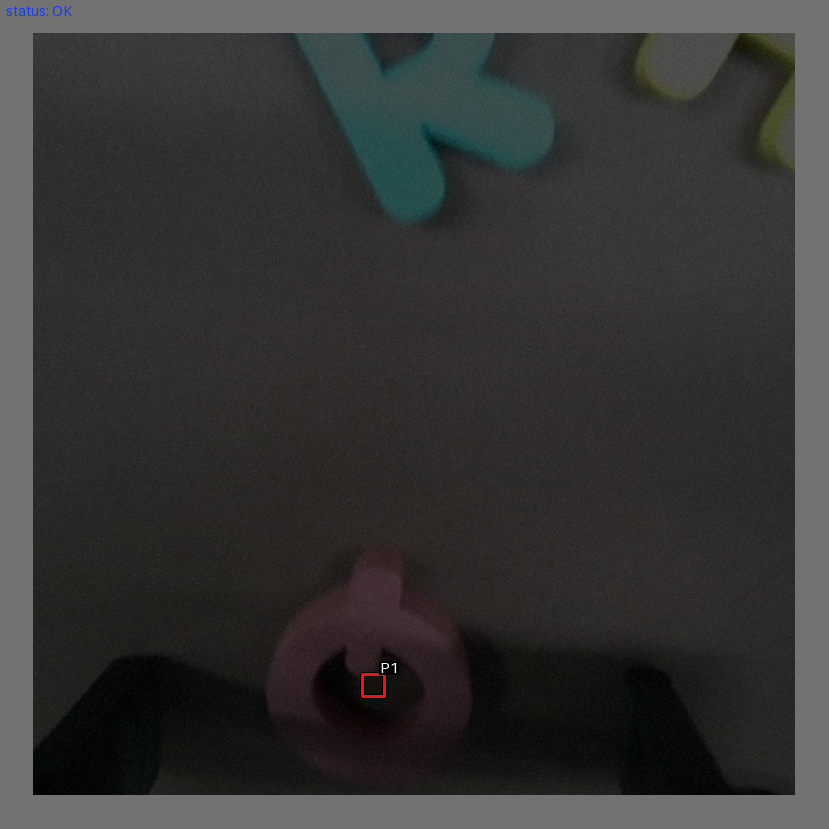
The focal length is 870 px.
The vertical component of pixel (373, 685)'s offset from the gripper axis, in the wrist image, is 1.4 cm up.
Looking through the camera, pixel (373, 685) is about 14.3 cm away.
